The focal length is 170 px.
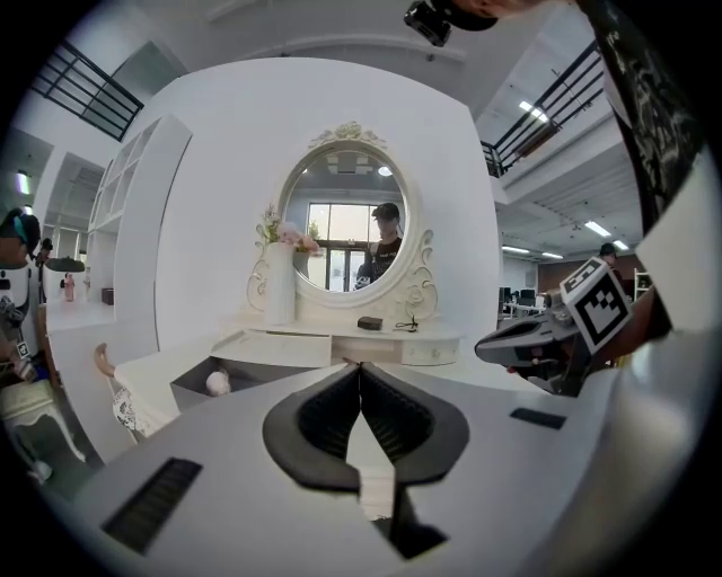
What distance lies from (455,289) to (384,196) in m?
0.431

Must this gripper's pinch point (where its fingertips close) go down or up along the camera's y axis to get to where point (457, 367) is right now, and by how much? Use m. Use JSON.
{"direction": "down", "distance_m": 0.175}

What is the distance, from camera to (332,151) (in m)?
0.575

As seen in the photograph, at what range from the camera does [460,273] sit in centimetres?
57.7

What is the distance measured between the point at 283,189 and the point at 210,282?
478 mm

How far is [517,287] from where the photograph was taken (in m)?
3.874

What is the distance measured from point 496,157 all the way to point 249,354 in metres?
4.422

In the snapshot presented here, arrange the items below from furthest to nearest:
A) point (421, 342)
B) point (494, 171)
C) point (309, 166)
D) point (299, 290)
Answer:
1. point (494, 171)
2. point (309, 166)
3. point (299, 290)
4. point (421, 342)

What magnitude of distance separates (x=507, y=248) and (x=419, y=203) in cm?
489.7

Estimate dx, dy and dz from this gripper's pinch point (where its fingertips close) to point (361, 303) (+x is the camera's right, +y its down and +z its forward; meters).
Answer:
(-0.001, 0.009, 0.434)

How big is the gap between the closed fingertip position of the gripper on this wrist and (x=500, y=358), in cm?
17.0

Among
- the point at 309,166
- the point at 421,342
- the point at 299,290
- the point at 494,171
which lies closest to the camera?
the point at 421,342

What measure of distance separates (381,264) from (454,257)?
274 mm

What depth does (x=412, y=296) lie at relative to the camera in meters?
0.537

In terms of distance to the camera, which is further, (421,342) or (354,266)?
(354,266)

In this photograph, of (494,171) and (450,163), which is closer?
(450,163)

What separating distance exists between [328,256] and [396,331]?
0.341 metres

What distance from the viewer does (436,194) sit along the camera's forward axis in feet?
1.882

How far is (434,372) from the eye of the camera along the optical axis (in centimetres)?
38.5

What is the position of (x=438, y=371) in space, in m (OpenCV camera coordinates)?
(0.204, 0.225, 0.389)

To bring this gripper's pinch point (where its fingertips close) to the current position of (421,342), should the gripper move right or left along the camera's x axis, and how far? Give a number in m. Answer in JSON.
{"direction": "right", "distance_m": 0.157}

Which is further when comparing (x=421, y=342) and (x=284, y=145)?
(x=284, y=145)

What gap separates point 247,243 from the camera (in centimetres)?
56.3

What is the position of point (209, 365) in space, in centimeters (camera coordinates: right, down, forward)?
(-28.0, 15.2, 23.8)

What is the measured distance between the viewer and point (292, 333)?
42.4 cm

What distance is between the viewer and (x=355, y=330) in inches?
18.13

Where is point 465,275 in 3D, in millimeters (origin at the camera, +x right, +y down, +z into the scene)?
(398, -34, 579)
